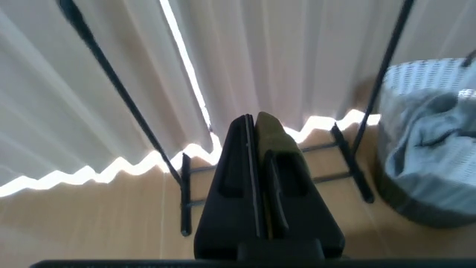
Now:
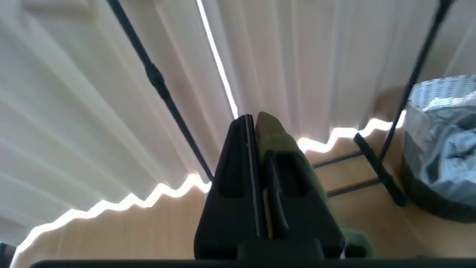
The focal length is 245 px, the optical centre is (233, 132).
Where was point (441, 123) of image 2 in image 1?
[413, 105]
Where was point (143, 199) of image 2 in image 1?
[100, 174]
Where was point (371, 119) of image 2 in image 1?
[351, 110]
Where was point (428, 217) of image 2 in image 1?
[395, 217]
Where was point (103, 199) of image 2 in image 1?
[55, 170]
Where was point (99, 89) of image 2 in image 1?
[27, 32]
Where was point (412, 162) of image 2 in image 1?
[382, 154]
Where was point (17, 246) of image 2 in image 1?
out of view
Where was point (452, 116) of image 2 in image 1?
[424, 98]
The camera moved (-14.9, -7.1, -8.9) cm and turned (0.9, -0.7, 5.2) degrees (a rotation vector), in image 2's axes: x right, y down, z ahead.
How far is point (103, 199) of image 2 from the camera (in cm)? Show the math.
In image 1: (55, 170)
Lens distortion: small
Without the rotation = (55, 170) rotated by (-0.9, 0.7, -5.2) degrees = (63, 189)
Shift in x = 63 − 103 = -40 px
Pixels from centre = 63 − 233 = -170 px
Depth = (focal length × move right − pixels from centre × move ahead) ÷ shift = (245 × (-14.9) − (-170) × (-8.9)) ÷ (-40) = (-3650.5 − 1513) ÷ (-40) = -5163.5 ÷ (-40) = 129.1 cm
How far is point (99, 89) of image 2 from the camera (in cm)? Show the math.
In image 1: (27, 32)
Lens distortion: small
Without the rotation = (27, 32) rotated by (-0.9, 0.7, -5.2) degrees = (25, 56)
Shift in x = 25 − 99 = -74 px
Pixels from centre = 25 − 233 = -208 px
Depth = (focal length × move right − pixels from centre × move ahead) ÷ shift = (245 × (-14.9) − (-208) × (-8.9)) ÷ (-74) = (-3650.5 − 1851.2) ÷ (-74) = -5501.7 ÷ (-74) = 74.3 cm
